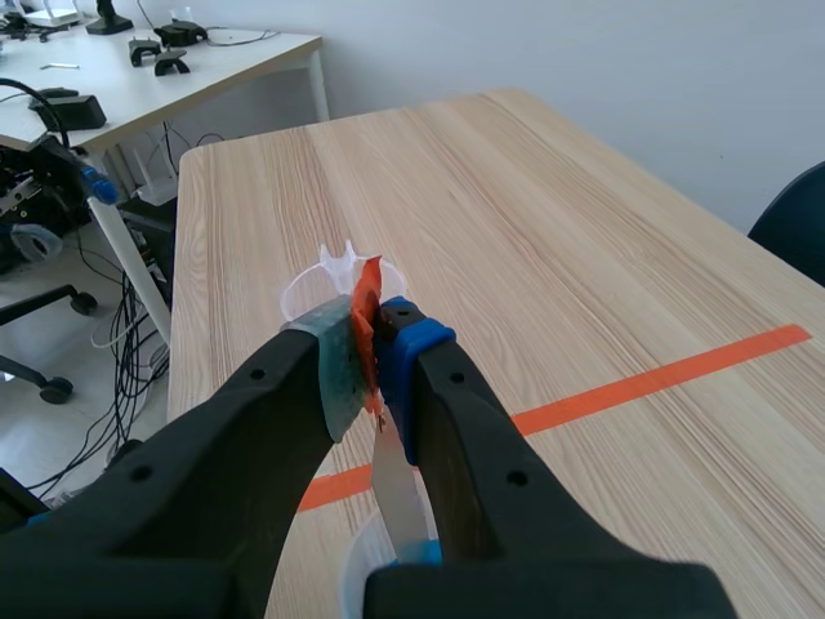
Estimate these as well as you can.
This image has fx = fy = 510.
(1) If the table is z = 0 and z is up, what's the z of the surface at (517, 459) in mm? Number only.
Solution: 269
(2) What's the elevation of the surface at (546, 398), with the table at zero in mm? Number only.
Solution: 0
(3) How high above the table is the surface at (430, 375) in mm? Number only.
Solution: 262
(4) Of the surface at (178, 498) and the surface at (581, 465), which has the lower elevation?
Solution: surface at (581, 465)
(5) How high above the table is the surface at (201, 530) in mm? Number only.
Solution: 267
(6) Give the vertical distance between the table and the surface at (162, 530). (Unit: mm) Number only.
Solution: 275
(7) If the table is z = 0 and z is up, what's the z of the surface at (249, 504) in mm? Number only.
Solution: 258
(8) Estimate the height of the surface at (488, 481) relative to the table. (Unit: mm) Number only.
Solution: 271
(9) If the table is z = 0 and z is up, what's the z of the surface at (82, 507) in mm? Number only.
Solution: 278
